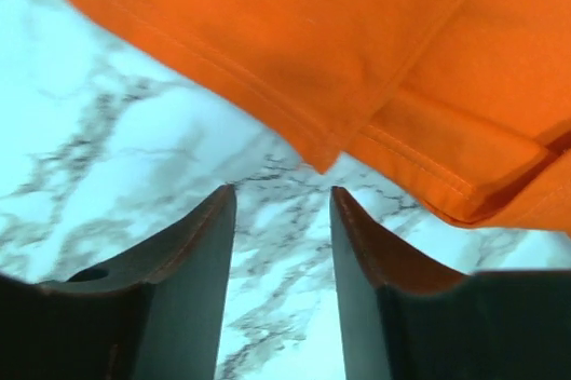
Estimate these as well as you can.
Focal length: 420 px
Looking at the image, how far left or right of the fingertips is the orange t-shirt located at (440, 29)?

right: 2.6 inches

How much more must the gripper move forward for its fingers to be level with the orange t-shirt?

2.8 inches

